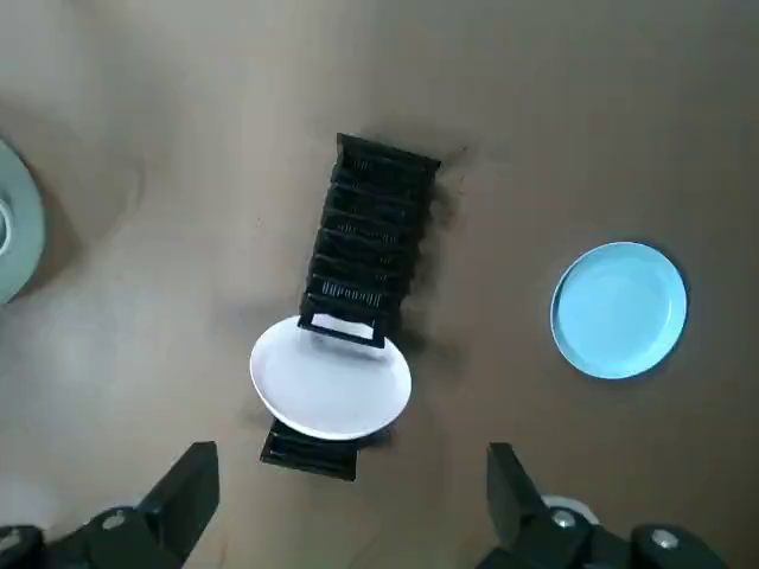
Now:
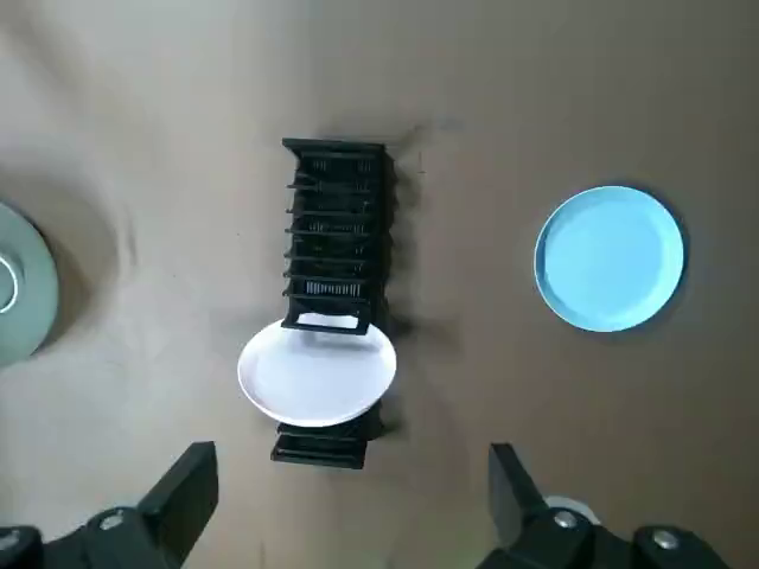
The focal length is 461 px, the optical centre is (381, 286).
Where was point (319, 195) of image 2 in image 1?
[356, 196]
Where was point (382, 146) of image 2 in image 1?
[439, 162]
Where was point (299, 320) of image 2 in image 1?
[314, 321]
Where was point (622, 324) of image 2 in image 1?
[620, 373]
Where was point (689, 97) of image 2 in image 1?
[720, 174]
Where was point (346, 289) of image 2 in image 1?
[366, 297]
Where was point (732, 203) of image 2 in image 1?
[735, 278]
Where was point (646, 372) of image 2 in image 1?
[630, 421]
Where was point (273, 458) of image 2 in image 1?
[262, 459]
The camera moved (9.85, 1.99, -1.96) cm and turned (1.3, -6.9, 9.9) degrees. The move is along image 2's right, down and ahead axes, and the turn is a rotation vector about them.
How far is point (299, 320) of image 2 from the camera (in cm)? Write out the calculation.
Match in image 1: (314, 321)
Lens distortion: small
With the camera's turn undone = (314, 321) rotated by (-1.3, 6.9, -9.9) degrees = (377, 337)
Shift in x = 377 − 299 = 78 px
Pixels from centre = 377 − 381 = -4 px
Depth = (focal length × move right − pixels from centre × move ahead) / shift = (461 × 9.85 − (-4) × (-1.96)) / 78 = (4540.85 − 7.84) / 78 = 4533.01 / 78 = 58.1 cm
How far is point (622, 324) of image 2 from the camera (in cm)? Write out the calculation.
Match in image 1: (620, 373)
Lens distortion: small
With the camera's turn undone = (620, 373) rotated by (-1.3, 6.9, -9.9) degrees = (710, 340)
Shift in x = 710 − 622 = 88 px
Pixels from centre = 710 − 381 = 329 px
Depth = (focal length × move right − pixels from centre × move ahead) / shift = (461 × 9.85 − 329 × (-1.96)) / 88 = (4540.85 − (-644.84)) / 88 = 5185.69 / 88 = 58.9 cm
